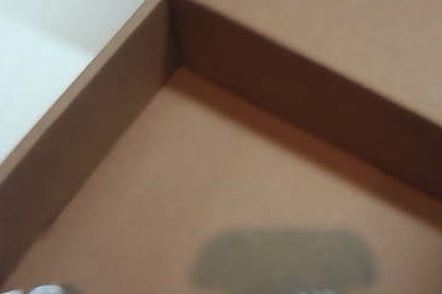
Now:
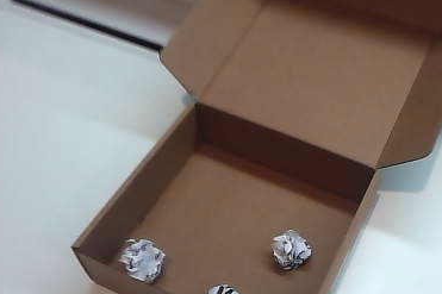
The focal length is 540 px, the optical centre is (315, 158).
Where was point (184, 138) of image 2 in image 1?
[140, 62]
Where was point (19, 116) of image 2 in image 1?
out of view
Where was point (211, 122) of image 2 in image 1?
[197, 31]
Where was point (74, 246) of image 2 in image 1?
out of view
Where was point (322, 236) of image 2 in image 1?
[397, 277]
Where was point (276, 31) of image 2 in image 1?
out of view
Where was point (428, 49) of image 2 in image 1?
out of view
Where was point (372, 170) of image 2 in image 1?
out of view
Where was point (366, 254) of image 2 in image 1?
out of view
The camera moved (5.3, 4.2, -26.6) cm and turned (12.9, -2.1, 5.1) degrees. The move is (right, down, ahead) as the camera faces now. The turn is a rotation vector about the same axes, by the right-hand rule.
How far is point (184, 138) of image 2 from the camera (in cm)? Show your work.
In image 1: (140, 62)
Lens distortion: small
With the camera's turn undone = (140, 62) rotated by (-12.9, 2.1, -5.1) degrees = (161, 199)
Parallax in y = 199 − 138 = 61 px
Pixels from centre = 199 − 158 = 41 px
Depth = (focal length × move down − pixels from centre × move ahead) / parallax = (540 × 4.2 − 41 × (-26.6)) / 61 = (2268 − (-1090.6)) / 61 = 3358.6 / 61 = 55.1 cm
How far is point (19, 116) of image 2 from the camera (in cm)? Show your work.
In image 1: out of view, so can't triangulate
Depth by eye ≈ 59.2 cm
